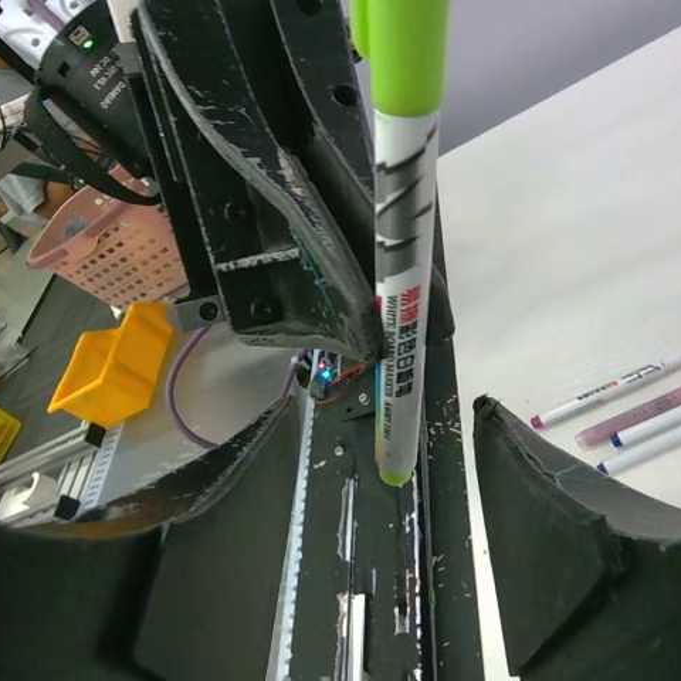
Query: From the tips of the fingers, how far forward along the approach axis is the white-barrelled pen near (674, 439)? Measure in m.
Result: 0.093 m
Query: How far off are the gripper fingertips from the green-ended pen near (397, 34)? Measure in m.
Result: 0.097 m
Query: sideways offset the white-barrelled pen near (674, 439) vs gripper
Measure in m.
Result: 0.183 m to the right
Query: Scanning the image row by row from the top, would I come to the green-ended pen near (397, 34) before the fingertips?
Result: yes
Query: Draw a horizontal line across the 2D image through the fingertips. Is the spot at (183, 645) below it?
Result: yes
